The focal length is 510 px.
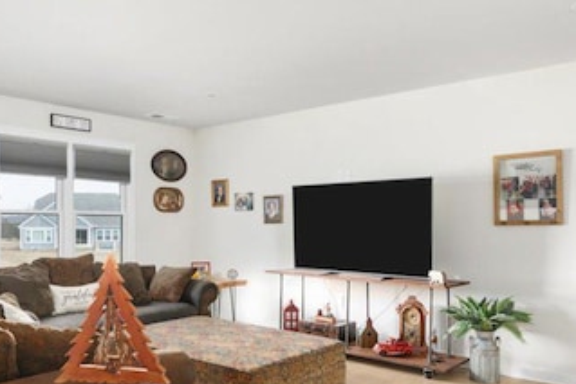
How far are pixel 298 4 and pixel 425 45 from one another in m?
1.18

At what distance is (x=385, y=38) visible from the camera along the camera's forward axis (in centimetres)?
364

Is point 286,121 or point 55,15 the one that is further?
point 286,121

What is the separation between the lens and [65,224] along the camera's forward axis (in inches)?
215

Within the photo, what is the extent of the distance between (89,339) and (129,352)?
0.47 feet

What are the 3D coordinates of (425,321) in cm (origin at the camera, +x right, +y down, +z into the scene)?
(124, 121, 470)

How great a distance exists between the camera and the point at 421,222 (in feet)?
15.3

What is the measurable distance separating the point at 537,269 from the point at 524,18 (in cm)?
207

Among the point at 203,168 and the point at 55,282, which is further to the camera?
the point at 203,168

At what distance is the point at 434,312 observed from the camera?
4767 mm

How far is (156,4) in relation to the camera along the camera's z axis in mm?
2985

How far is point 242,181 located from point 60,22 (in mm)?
3436

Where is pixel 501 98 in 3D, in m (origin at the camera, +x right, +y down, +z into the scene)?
(1.79, -0.78, 4.55)

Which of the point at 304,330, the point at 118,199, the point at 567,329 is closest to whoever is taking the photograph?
the point at 567,329

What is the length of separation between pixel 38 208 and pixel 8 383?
4005mm

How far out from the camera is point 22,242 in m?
5.12

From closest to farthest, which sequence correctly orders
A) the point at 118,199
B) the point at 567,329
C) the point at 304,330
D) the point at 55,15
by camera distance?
the point at 55,15
the point at 567,329
the point at 304,330
the point at 118,199

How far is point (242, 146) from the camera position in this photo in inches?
253

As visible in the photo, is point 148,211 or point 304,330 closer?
point 304,330

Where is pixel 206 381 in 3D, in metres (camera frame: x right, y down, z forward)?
(-0.50, 1.15, 2.98)

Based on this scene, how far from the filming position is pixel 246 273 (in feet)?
20.6

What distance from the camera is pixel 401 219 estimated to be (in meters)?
4.78

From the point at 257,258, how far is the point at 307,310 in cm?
97
